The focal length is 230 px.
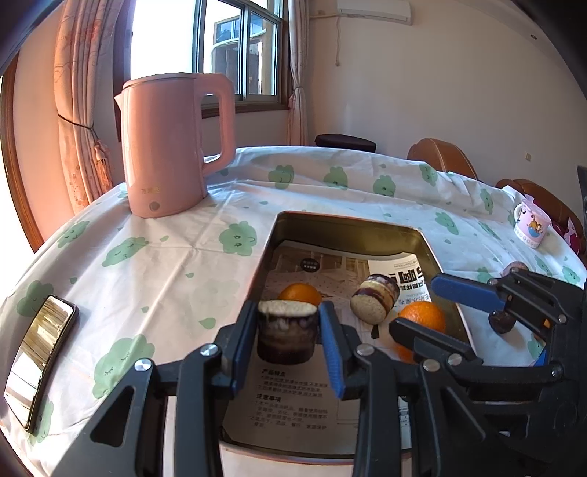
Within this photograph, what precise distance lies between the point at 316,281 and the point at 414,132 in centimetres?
248.9

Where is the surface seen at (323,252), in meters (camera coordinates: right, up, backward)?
(0.037, -0.002, -0.231)

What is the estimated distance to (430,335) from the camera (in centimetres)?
9.1

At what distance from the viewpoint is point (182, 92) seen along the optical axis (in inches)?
8.75

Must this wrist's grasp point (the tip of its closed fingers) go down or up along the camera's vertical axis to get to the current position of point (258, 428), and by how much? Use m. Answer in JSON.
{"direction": "down", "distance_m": 0.068}

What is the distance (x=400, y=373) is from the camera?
0.07 metres

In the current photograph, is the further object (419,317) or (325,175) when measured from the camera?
(325,175)

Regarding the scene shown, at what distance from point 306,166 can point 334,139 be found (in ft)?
5.86

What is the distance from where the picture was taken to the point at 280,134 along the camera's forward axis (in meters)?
1.98

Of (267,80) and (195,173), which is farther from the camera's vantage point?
(267,80)

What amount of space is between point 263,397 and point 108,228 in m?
0.31

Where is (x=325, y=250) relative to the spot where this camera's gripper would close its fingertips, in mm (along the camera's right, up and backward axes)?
(40, 35, -102)

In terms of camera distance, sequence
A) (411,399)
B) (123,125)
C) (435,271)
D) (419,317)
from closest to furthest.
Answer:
(411,399)
(419,317)
(435,271)
(123,125)

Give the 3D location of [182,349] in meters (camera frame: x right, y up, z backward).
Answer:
(-0.076, -0.071, -0.139)

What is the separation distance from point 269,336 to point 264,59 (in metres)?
2.32

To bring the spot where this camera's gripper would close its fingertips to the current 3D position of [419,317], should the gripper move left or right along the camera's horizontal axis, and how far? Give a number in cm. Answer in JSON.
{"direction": "right", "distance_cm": 8.4}

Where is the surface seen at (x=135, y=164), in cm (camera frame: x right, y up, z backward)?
(-21.4, 12.3, -24.8)

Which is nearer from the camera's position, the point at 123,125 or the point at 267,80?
the point at 123,125

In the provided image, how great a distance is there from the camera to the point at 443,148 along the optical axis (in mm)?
1092

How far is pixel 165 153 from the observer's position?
0.26 metres

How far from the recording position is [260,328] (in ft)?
0.35

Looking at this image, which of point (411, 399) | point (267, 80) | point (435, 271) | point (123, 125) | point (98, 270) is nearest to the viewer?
point (411, 399)

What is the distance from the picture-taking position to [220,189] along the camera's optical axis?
0.36 m

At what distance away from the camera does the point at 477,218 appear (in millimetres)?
339

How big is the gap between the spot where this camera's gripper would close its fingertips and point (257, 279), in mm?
34

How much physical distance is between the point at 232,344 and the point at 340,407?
8.8 centimetres

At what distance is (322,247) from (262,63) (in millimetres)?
2158
